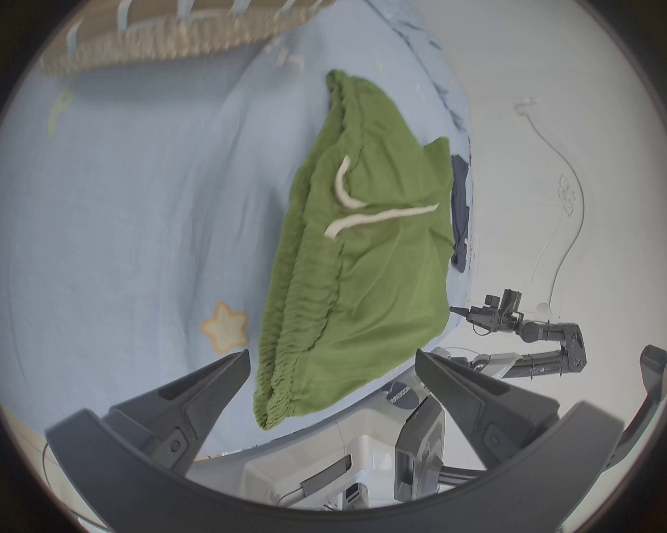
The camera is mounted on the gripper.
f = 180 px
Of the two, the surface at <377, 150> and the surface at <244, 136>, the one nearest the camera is the surface at <244, 136>.
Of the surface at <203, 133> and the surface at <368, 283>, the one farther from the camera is the surface at <368, 283>.
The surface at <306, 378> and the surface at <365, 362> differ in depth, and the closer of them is the surface at <306, 378>.
